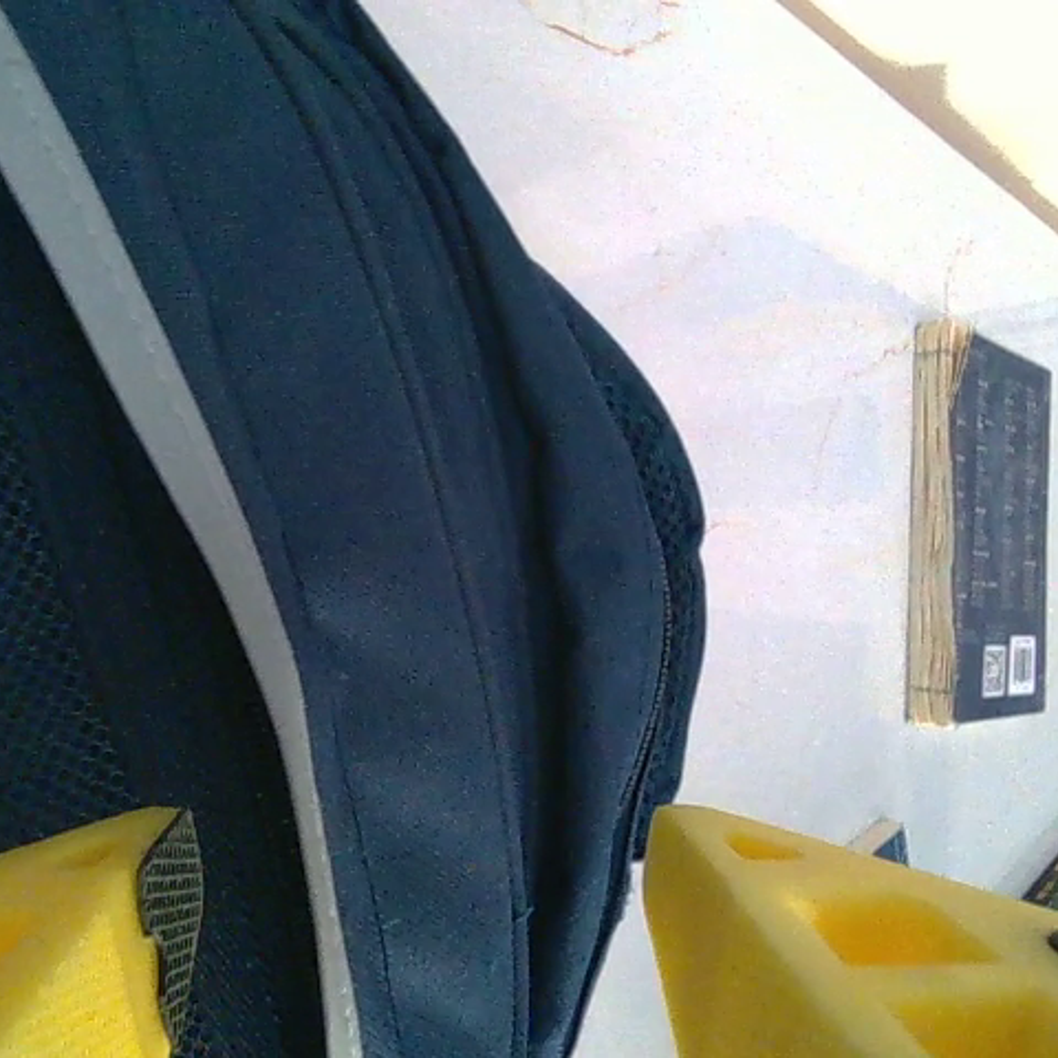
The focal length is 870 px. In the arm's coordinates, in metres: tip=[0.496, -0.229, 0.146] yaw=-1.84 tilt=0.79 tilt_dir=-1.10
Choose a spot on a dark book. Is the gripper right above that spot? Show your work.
Dark book: pixel (981, 397)
Where the gripper would land: (232, 770)
Offset right in the picture ≈ 0.406 m
Offset up in the picture ≈ 0.110 m
Picture right, in the arm's axes = (cos(yaw), sin(yaw)) = (cos(-1.84), sin(-1.84)) = (-0.266, -0.964)
Picture up, in the arm's axes = (-sin(yaw), cos(yaw)) = (0.964, -0.266)
Move = offset right × picture right + offset up × picture up = 0.406 × (-0.266, -0.964) + 0.110 × (0.964, -0.266) = (-0.002, -0.421) m
Goal = tip + move = (0.496, -0.229) + (-0.002, -0.421) = (0.494, -0.650) m
Distance to move = √((-0.002)² + (-0.421)²) = 0.421 m
Lined up (within 0.02 m)? 0.421 ≥ 0.02, so no
